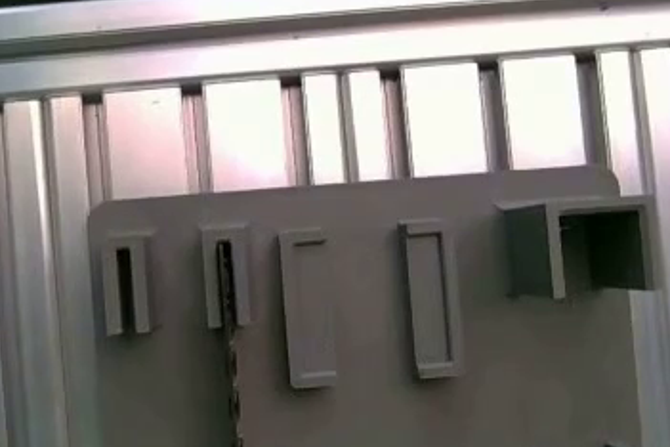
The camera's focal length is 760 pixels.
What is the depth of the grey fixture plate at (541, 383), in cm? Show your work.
Actual size ~ 20.6 cm
Edge pixels: (106, 446), (636, 402)
Apparent size = sqrt((636 - 106)**2 + (446 - 402)**2) = 532 px
Depth = focal length * actual size / apparent size = 760 * 20.6 / 532 = 29.4 cm
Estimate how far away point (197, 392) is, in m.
0.290
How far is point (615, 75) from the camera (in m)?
0.302
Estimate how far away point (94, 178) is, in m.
0.301
